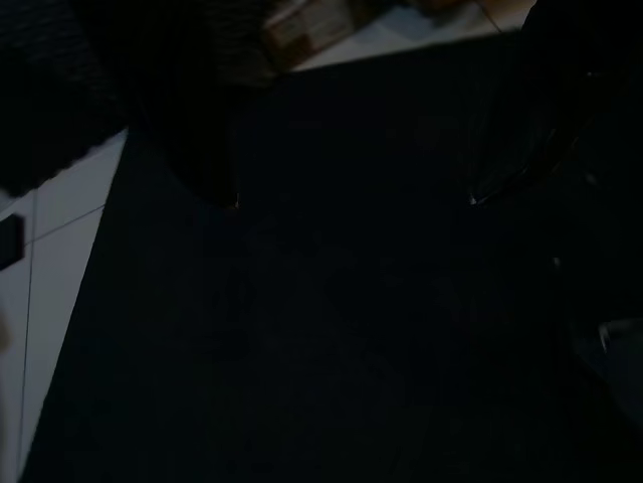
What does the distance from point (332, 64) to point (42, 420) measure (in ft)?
2.879

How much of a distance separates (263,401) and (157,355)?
0.230 metres

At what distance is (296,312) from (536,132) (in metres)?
0.578

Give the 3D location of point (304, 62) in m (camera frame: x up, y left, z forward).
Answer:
(0.391, 0.036, 0.835)

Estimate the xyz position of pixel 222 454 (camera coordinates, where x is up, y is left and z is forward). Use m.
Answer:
(-0.304, 0.147, 0.583)

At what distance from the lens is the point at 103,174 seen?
3.070ft

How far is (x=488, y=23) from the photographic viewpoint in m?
0.734

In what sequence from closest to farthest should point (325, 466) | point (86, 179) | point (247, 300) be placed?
1. point (325, 466)
2. point (247, 300)
3. point (86, 179)

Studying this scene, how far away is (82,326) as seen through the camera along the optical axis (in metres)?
0.773

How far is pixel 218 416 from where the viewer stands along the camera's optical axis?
60.9 cm

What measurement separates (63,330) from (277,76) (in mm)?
682

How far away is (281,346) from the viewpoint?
0.622 meters

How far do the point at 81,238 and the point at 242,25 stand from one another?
57.2cm

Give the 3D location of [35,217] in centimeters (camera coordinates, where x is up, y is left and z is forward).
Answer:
(7.4, 69.6, 95.5)

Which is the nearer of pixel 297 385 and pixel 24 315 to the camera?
pixel 297 385

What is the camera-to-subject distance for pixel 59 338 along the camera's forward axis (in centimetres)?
79.2

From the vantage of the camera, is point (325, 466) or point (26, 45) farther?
point (26, 45)

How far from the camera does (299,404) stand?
0.577 meters

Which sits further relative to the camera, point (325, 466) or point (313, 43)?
point (313, 43)

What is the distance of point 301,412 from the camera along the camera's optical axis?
0.572m

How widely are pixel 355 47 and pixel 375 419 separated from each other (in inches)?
27.38

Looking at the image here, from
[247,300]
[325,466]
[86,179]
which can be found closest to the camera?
[325,466]

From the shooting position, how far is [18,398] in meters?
0.768
